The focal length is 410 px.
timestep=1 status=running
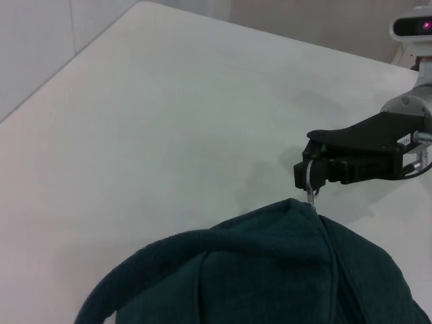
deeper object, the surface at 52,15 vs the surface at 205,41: The surface at 205,41
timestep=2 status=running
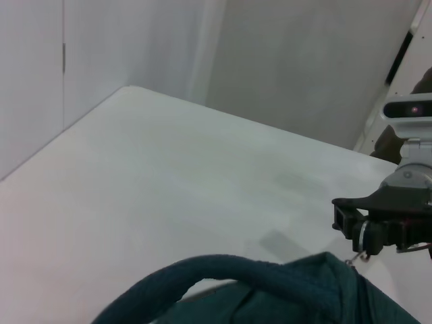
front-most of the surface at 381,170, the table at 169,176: The table at 169,176
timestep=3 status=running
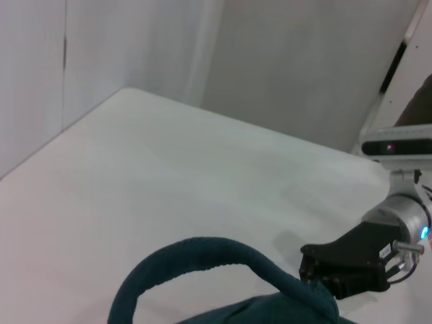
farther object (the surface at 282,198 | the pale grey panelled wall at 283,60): The pale grey panelled wall at 283,60
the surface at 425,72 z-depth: 157.9 cm
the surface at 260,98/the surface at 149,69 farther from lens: The surface at 260,98
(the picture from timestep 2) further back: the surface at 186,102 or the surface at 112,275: The surface at 186,102
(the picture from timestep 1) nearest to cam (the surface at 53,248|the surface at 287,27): The surface at 53,248
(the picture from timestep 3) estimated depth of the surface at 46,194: 52.5 cm
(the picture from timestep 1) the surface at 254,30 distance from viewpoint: 76.3 cm
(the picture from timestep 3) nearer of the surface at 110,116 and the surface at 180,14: The surface at 110,116
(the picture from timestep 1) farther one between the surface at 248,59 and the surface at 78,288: The surface at 248,59
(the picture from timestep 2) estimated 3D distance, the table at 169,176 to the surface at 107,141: 12.3 cm
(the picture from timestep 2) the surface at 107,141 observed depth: 67.0 cm
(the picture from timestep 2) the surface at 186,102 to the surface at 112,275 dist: 47.3 cm
